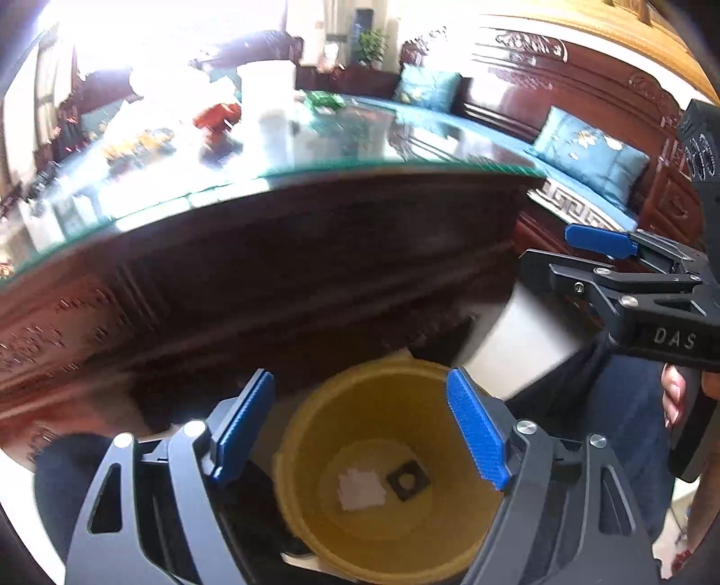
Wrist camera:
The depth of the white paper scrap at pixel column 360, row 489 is 417 mm.
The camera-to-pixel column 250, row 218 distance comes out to 165 mm.
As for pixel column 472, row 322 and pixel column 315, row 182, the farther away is pixel column 472, row 322.
